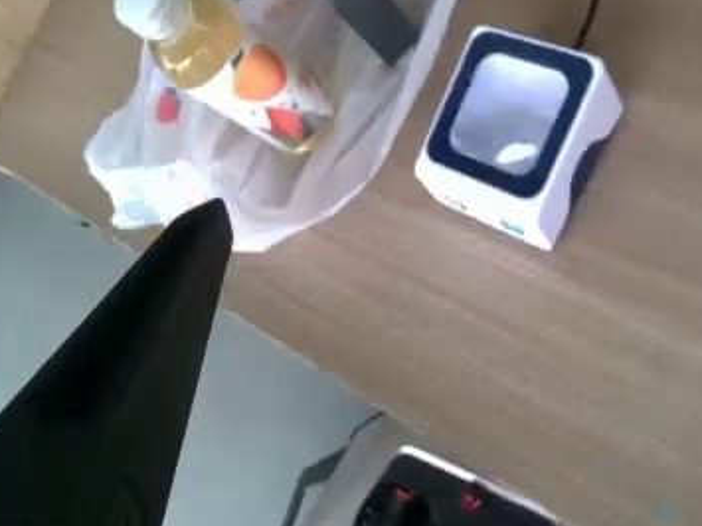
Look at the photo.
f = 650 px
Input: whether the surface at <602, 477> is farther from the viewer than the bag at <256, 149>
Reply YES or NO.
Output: NO
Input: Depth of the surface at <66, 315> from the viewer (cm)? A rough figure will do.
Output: 172 cm
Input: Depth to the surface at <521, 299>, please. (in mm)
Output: 420 mm
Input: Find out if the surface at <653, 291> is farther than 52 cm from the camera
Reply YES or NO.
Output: NO
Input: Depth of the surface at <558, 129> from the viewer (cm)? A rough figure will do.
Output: 37 cm
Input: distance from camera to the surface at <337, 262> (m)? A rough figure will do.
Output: 0.50 m
